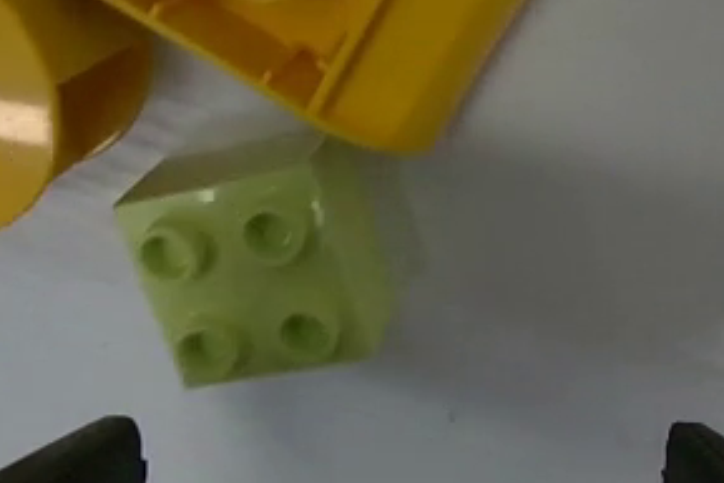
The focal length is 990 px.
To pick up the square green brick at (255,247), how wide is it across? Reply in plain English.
The real width of the square green brick at (255,247) is roughly 36 mm.
